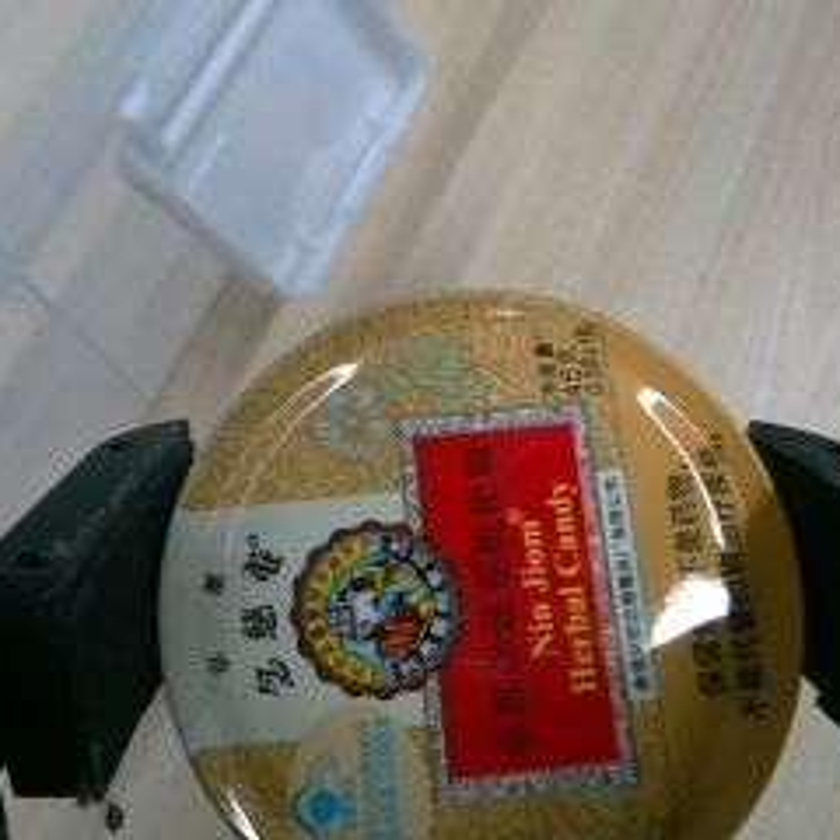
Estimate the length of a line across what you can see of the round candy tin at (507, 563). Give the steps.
Real size ≈ 6.5 cm
Endpoints: (166, 563), (792, 563)
Size in the image = 792 - 166 = 626 px
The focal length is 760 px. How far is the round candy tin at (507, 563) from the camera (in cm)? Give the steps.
Distance from the camera = focal length * real size / size in the image = 760 * 6.5 / 626 = 7.9 cm
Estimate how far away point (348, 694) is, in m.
0.075
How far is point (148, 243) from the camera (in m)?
0.229
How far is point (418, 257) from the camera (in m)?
0.229
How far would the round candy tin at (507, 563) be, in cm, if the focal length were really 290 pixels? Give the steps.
Distance from the camera = focal length * real size / size in the image = 290 * 6.5 / 626 = 3.0 cm
